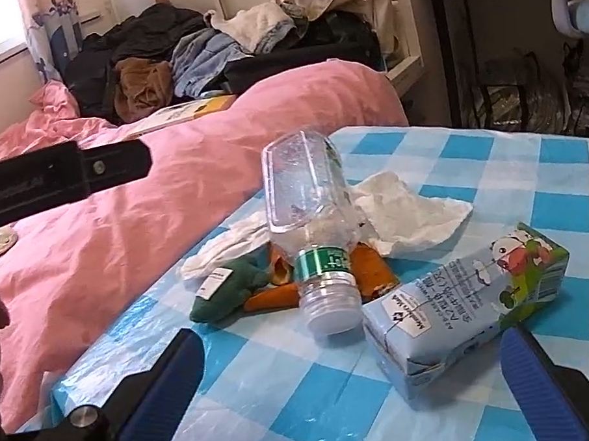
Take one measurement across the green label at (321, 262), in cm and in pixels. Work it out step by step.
Real span ~ 3.8 cm
Endpoints: (292, 268), (348, 257)
Span in the image = sqrt((348 - 292)**2 + (268 - 257)**2) = 57 px
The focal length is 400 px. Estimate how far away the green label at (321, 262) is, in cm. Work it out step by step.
Depth = focal length * real span / span in the image = 400 * 3.8 / 57 = 26.7 cm
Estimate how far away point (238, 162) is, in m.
0.490
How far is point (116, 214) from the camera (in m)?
0.396
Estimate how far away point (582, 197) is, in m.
0.316
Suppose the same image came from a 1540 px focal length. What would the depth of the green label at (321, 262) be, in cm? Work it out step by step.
Depth = focal length * real span / span in the image = 1540 * 3.8 / 57 = 102.7 cm
